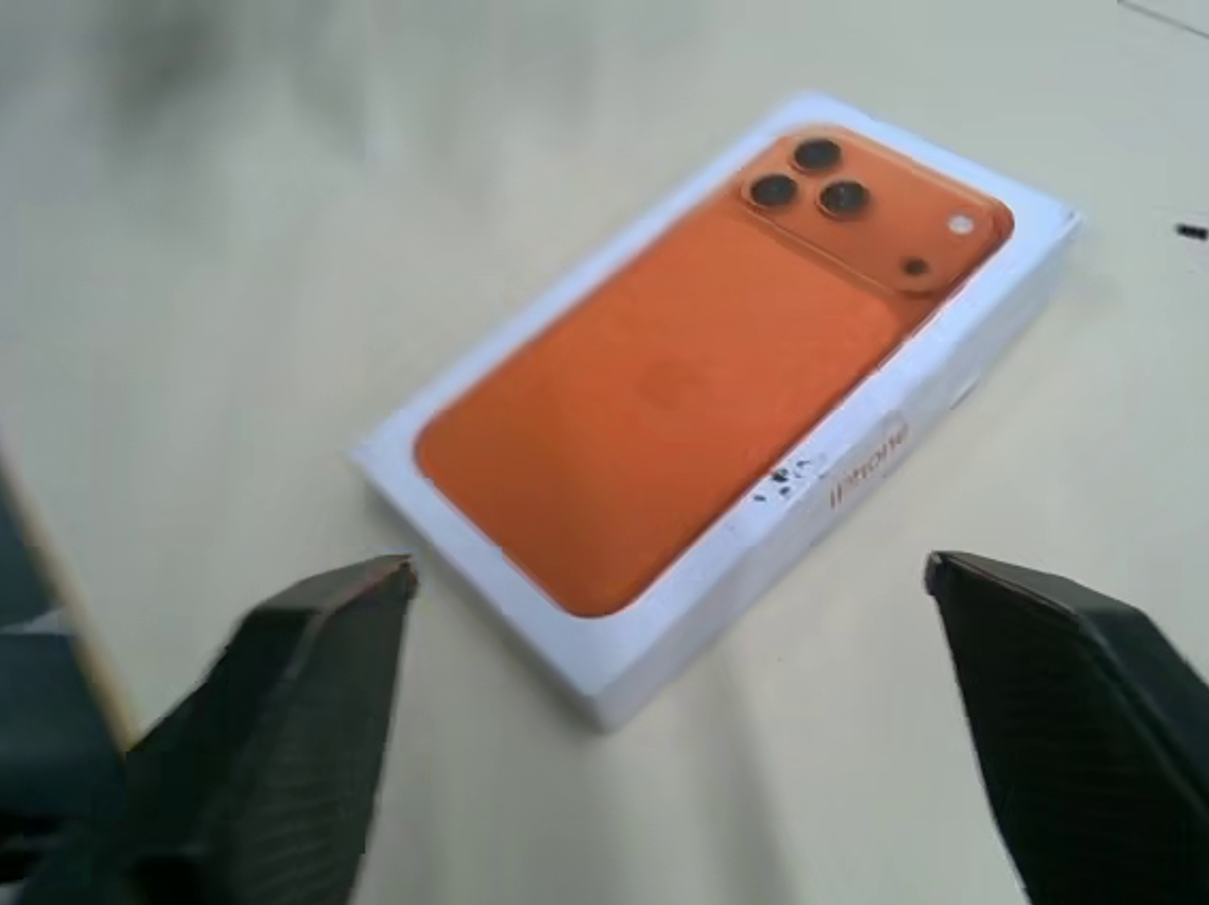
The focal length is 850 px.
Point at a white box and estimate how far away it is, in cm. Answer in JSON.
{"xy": [611, 660], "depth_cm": 17.0}
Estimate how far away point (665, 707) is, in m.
0.195
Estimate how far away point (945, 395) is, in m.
0.212
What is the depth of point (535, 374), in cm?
21.1
